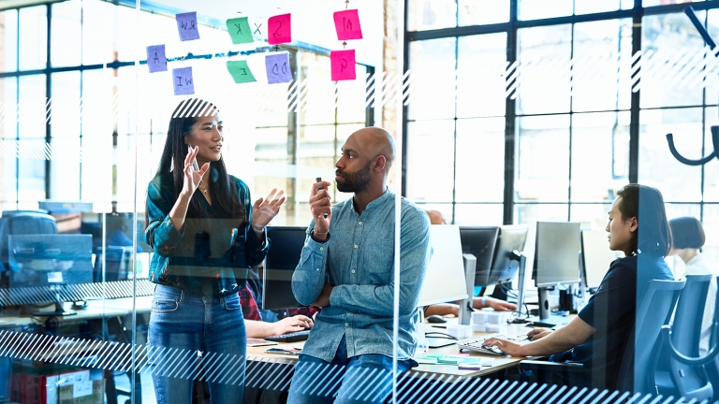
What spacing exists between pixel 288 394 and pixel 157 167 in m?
1.16

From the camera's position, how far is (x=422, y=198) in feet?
8.64

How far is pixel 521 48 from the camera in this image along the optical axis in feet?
8.09

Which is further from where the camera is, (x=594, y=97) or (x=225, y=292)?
(x=225, y=292)

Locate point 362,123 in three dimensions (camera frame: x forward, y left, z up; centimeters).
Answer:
(276, -1, 29)

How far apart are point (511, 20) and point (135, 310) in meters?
2.11

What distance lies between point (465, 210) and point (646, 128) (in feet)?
2.16

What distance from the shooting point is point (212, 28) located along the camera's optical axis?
10.5ft

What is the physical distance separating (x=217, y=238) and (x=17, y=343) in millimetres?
1612

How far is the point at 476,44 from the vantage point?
8.29 feet

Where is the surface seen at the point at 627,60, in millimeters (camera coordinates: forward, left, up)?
(2285, -812, 429)

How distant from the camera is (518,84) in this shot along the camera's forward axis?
2463 mm

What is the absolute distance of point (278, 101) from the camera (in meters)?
3.00

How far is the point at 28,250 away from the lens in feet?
13.2

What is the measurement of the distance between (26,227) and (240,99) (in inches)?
66.1

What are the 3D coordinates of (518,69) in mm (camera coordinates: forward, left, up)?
(2463, -518, 432)

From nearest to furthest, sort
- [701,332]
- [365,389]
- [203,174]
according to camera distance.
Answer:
[701,332] → [365,389] → [203,174]

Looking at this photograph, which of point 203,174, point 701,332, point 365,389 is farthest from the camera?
point 203,174

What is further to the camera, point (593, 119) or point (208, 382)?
point (208, 382)

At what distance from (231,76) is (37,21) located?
4.92 ft

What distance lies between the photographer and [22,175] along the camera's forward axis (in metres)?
4.07

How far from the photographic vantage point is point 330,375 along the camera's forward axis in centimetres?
270

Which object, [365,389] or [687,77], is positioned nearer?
[687,77]
